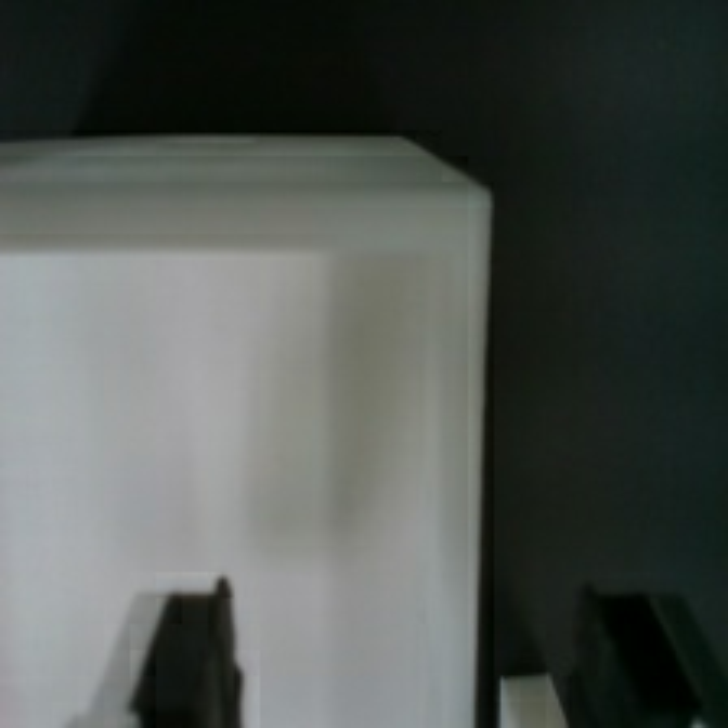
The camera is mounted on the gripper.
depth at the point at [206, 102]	0.18 meters.
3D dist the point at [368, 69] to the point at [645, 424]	0.13 meters.
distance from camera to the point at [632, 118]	0.18 meters.
